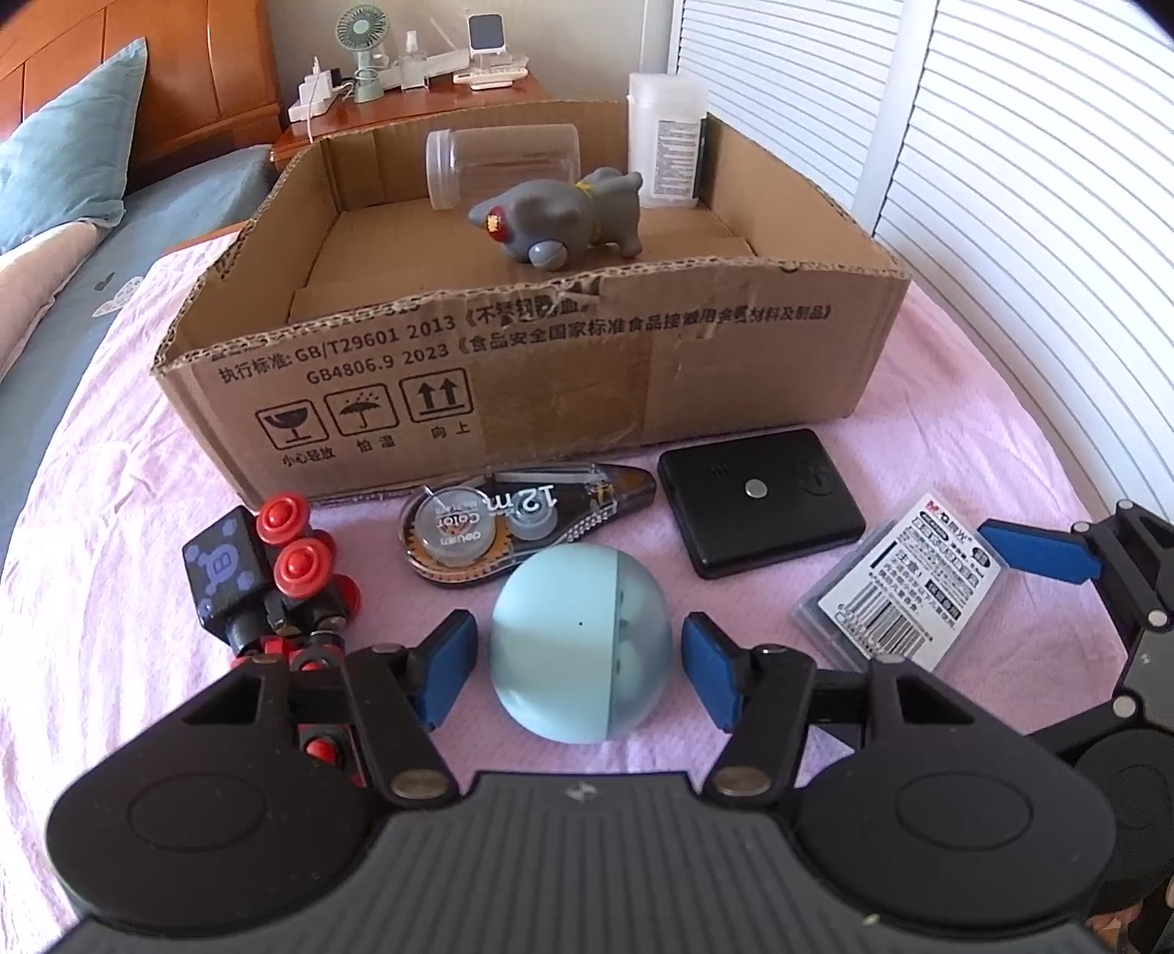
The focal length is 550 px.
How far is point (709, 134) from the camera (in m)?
0.28
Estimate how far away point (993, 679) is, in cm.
14.9
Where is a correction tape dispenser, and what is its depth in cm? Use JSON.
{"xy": [514, 525], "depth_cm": 17.7}
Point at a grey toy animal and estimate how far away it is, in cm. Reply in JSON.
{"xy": [562, 221], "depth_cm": 21.2}
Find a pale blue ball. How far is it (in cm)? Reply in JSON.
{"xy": [582, 654], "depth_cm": 13.1}
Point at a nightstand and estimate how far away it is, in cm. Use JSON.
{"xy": [412, 96], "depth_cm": 76.7}
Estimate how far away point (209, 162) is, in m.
0.70
